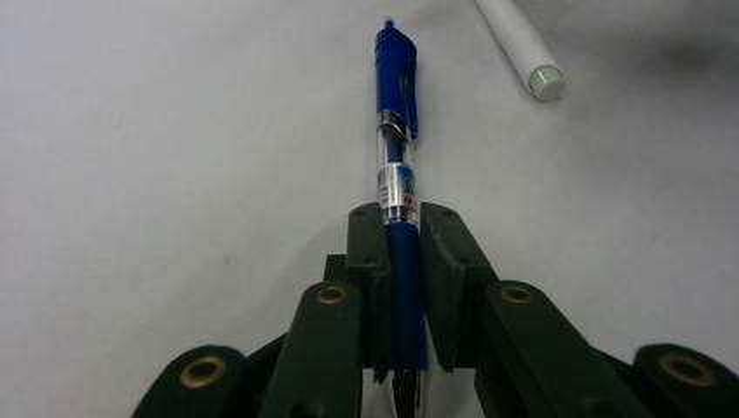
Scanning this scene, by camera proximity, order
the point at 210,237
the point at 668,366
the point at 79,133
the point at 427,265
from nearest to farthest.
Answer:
the point at 668,366, the point at 427,265, the point at 210,237, the point at 79,133

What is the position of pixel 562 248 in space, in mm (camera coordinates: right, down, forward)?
(58, 12, 114)

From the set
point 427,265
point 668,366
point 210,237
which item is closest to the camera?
point 668,366

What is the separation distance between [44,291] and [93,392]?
3.7 cm

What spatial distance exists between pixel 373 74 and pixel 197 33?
86 millimetres

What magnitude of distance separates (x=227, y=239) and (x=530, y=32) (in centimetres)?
13.5

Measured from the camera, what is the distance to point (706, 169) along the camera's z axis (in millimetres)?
126

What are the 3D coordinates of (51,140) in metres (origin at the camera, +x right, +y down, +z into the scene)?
(-0.121, -0.026, 0.143)

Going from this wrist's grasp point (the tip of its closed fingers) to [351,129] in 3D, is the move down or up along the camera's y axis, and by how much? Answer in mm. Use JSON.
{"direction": "up", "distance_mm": 37}

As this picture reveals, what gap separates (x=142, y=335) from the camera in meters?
0.11

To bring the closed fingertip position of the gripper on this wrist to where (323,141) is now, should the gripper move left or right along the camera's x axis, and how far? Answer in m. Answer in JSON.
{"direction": "left", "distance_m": 0.026}

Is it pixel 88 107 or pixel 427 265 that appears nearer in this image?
pixel 427 265

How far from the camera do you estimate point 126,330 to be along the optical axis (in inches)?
4.22

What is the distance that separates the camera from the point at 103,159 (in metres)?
0.14

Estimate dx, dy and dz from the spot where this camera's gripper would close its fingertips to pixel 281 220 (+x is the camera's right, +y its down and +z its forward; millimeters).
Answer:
(-38, -4, 9)

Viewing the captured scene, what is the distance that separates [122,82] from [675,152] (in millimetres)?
213

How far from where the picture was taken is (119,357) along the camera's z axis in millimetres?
103

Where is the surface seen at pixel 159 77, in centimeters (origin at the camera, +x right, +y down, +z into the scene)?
(-8.8, -5.6, 15.8)

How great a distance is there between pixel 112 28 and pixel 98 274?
0.13 m

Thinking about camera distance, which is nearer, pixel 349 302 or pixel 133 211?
pixel 349 302

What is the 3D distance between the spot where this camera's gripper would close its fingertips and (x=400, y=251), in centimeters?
2.6

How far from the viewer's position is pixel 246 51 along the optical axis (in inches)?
6.45

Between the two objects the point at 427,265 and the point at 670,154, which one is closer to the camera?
the point at 427,265

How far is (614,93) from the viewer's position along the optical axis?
0.472 ft

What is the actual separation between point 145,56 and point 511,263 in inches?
6.76

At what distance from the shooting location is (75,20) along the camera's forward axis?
0.18 metres

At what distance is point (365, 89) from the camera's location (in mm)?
150
